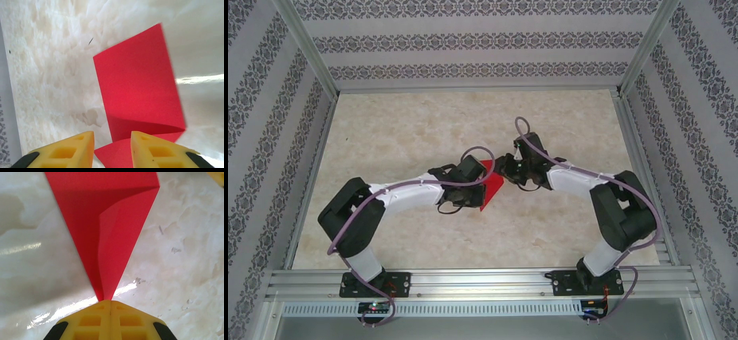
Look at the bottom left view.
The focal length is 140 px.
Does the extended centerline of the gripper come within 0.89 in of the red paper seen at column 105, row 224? no
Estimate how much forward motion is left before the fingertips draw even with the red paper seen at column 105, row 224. about 2.0 in
